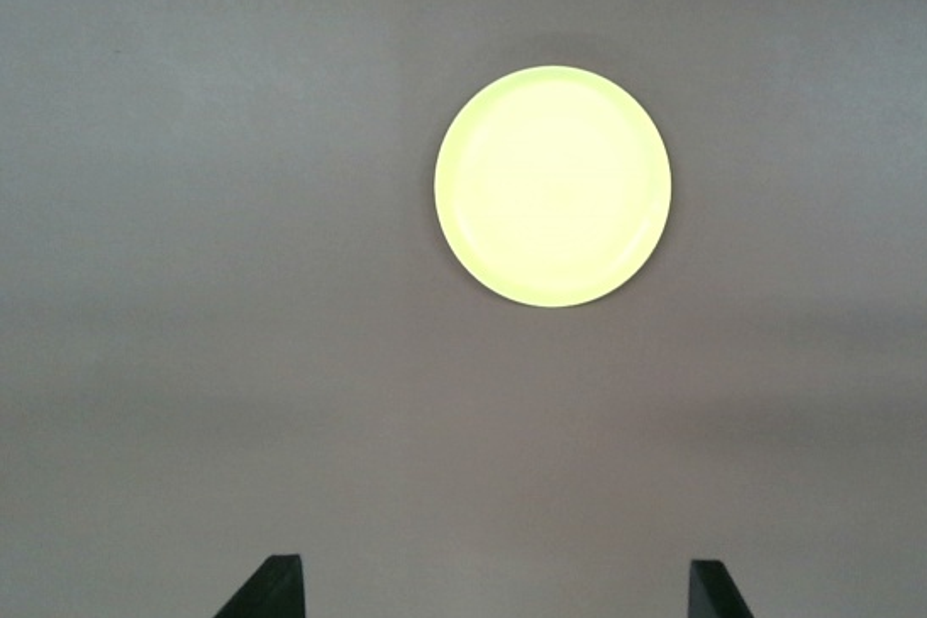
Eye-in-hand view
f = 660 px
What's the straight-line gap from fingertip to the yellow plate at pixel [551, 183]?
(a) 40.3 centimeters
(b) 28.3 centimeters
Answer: (a)
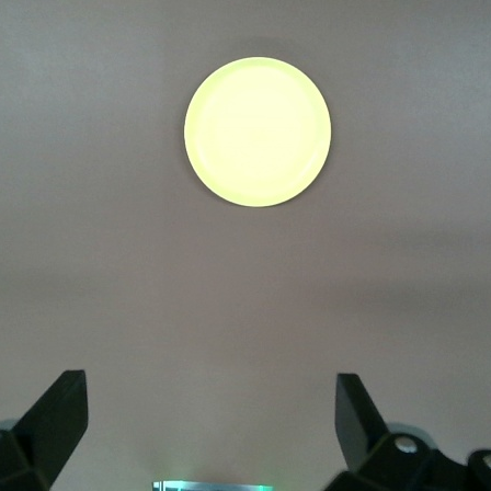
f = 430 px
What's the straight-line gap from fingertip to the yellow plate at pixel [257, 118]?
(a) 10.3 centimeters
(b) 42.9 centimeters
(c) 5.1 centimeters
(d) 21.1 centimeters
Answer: (b)
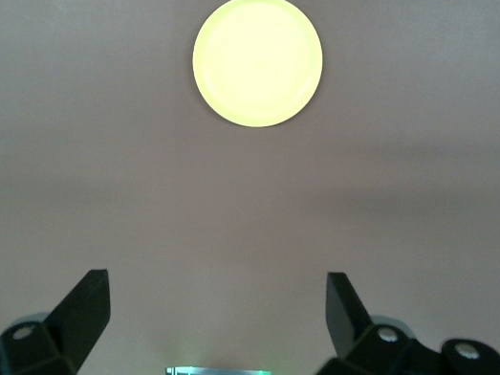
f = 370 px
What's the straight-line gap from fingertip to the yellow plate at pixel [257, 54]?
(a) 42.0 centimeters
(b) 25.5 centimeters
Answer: (a)
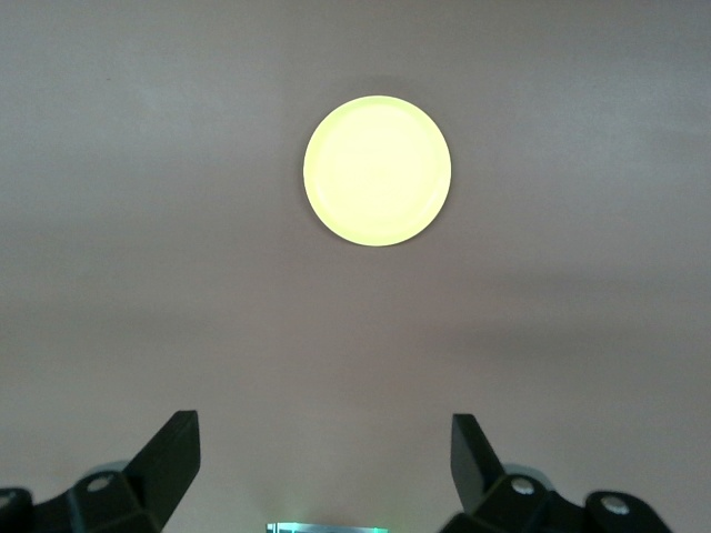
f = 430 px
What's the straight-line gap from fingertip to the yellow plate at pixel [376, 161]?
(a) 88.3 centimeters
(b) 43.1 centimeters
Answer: (b)
